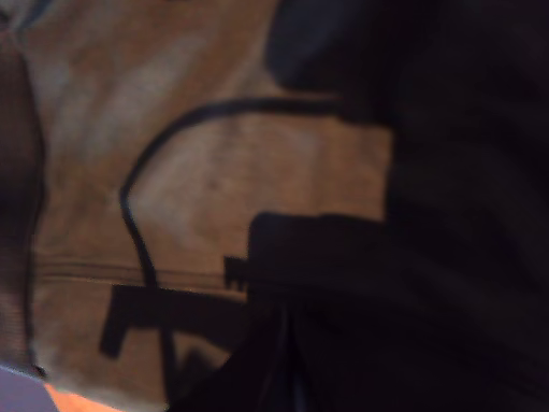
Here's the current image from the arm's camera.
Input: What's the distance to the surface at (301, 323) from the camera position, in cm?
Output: 11.7 cm.
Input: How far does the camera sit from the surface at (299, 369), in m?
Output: 0.108 m.
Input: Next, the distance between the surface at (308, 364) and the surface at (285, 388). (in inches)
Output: 0.8 in.
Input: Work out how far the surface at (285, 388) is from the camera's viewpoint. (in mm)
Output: 113 mm.
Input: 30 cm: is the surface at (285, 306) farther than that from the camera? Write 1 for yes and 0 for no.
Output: 0
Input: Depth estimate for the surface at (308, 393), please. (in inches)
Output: 3.8 in.
